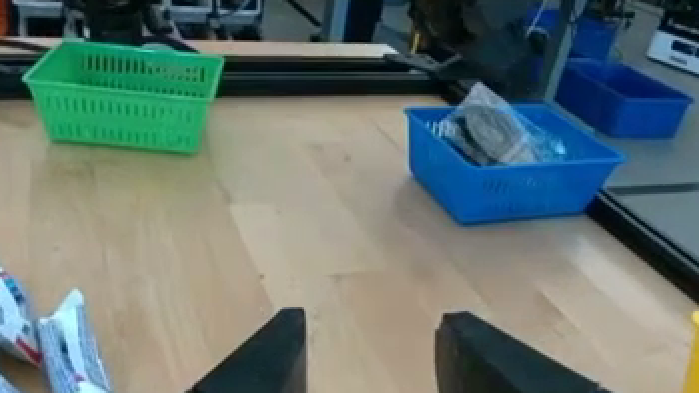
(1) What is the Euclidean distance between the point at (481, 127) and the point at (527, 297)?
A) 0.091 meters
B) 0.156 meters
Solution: B
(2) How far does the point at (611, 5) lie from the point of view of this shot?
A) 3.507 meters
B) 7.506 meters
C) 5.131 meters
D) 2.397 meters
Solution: A
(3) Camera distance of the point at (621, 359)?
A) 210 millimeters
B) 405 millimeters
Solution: B
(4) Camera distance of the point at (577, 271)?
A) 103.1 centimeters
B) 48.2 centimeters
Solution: B
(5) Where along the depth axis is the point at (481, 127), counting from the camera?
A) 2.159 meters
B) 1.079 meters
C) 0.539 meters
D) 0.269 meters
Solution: C
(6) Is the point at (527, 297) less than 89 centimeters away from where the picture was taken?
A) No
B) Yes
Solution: B
